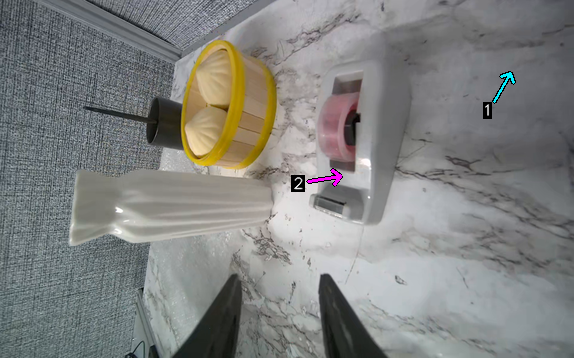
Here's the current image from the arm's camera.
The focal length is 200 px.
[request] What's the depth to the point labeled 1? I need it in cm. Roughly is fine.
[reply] 12 centimeters
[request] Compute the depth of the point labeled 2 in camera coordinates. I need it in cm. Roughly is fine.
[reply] 16 centimeters
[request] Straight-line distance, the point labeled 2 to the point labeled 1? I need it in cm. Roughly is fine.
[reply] 12 centimeters
